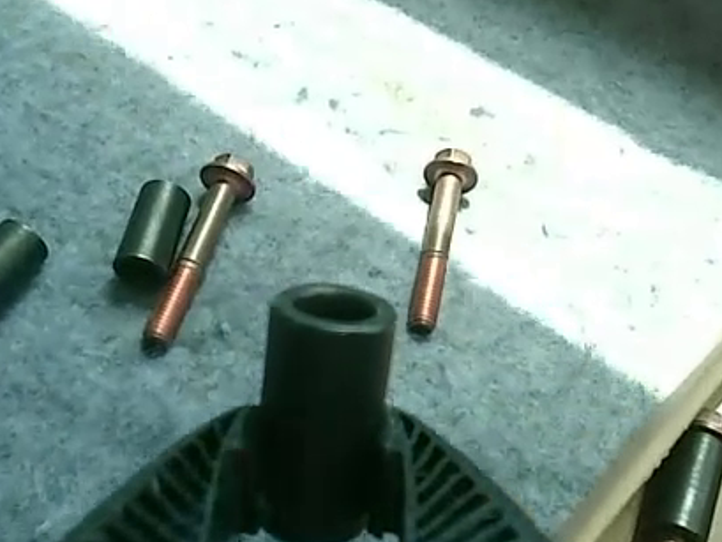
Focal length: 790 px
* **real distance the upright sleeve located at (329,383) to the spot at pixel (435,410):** 15 centimeters
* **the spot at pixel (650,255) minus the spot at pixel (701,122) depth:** -5 centimeters
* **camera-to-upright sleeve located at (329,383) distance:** 11 centimeters
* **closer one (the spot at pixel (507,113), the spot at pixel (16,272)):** the spot at pixel (16,272)
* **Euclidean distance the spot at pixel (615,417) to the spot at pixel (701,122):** 16 centimeters
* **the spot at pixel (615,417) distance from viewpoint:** 26 centimeters
